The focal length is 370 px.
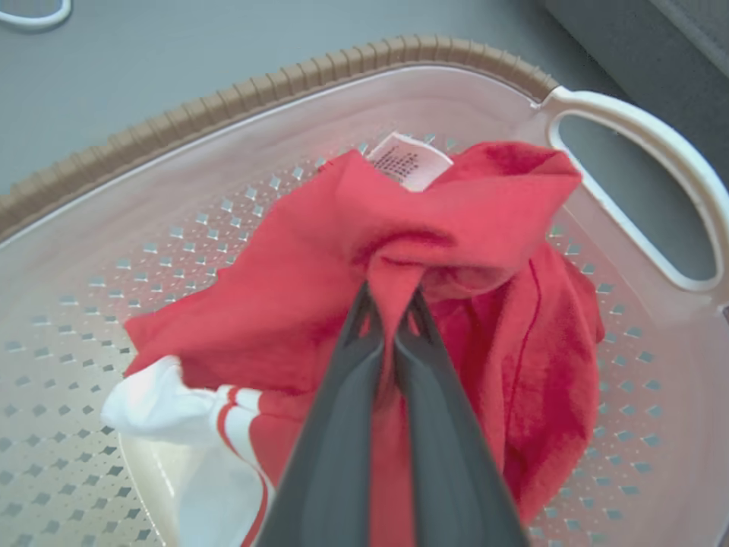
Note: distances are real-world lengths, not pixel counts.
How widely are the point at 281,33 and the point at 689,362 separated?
410mm

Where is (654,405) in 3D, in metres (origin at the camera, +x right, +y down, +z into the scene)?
(0.132, 0.061, 0.156)

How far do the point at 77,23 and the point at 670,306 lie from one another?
0.507 m

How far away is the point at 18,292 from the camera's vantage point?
147 millimetres

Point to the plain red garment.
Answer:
(308,267)

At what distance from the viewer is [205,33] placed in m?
0.350

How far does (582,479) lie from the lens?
16.9 centimetres

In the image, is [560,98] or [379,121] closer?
[560,98]

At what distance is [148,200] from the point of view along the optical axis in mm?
156

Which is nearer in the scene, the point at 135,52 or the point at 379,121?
the point at 379,121

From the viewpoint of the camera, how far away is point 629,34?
0.264 m

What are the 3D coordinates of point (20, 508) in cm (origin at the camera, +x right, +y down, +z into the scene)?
(-14.4, 9.8, 16.0)

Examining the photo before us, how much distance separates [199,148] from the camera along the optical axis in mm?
150

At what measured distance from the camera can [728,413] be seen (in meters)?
0.128

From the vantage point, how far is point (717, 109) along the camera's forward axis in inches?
9.22

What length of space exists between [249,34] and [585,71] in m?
0.347

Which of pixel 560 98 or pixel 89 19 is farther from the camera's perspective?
pixel 89 19

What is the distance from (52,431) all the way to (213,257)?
0.111 meters
